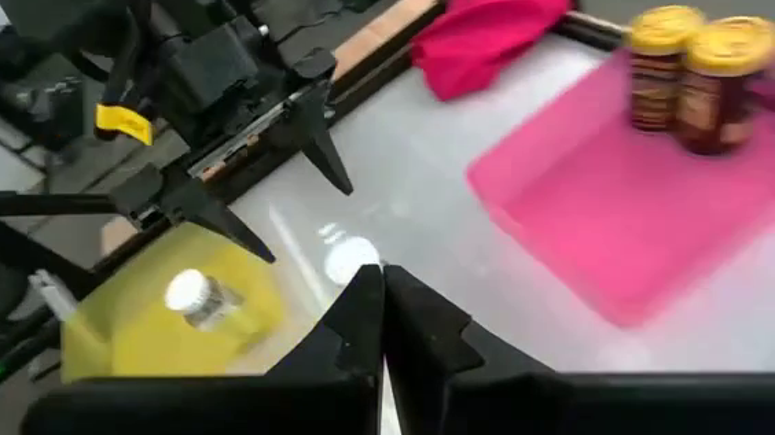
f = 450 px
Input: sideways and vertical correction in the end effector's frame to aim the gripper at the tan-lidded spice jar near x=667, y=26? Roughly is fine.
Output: Right: 25 cm; up: 7 cm
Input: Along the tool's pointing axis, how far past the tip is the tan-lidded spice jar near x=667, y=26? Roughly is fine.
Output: Approximately 29 cm
